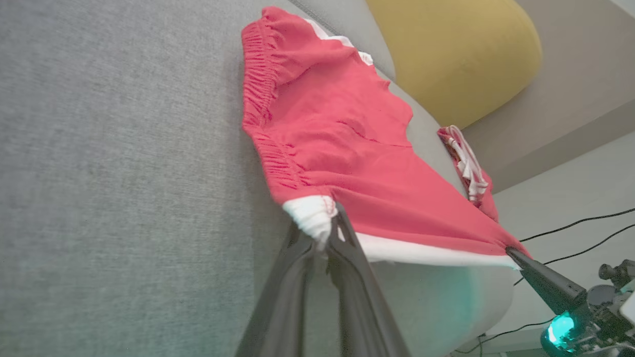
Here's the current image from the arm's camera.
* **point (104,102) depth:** 123 millimetres
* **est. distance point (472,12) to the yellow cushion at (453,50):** 113 millimetres
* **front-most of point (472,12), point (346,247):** Point (346,247)
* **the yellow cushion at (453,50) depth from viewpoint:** 708 millimetres
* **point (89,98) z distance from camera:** 119 millimetres
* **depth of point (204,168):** 143 millimetres
